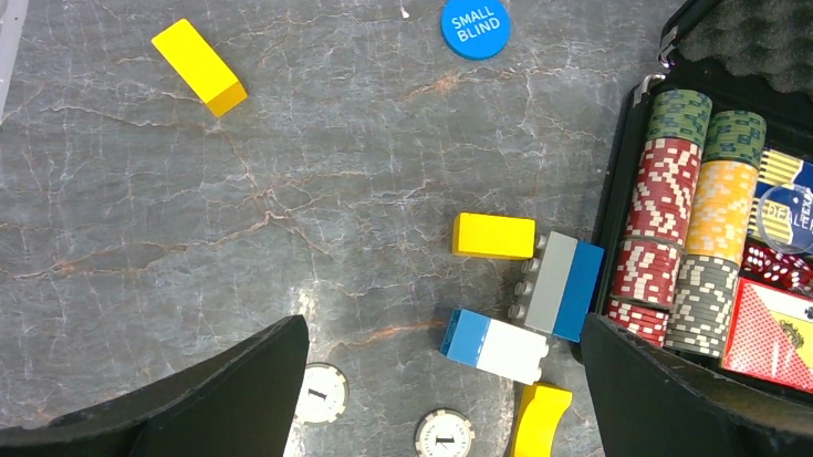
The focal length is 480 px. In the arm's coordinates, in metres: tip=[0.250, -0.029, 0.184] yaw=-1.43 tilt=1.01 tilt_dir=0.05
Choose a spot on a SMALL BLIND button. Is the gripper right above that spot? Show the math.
SMALL BLIND button: at (475, 27)
Going straight down, the gripper lands at: (408, 326)
Gap right in the image ≈ 0.045 m
Gap up in the image ≈ 0.211 m
Image right, in the arm's axes = (cos(yaw), sin(yaw)) = (cos(-1.43), sin(-1.43)) = (0.140, -0.990)
Image up, in the arm's axes = (-sin(yaw), cos(yaw)) = (0.990, 0.140)
Move = gap right × image right + gap up × image up = 0.045 × (0.140, -0.990) + 0.211 × (0.990, 0.140) = (0.215, -0.015) m
Target = tip + move = (0.250, -0.029) + (0.215, -0.015) = (0.465, -0.044) m
Distance to move = √(0.215² + (-0.015)²) = 0.216 m
Lined up (within 0.02 m)? 0.216 ≥ 0.02, so no
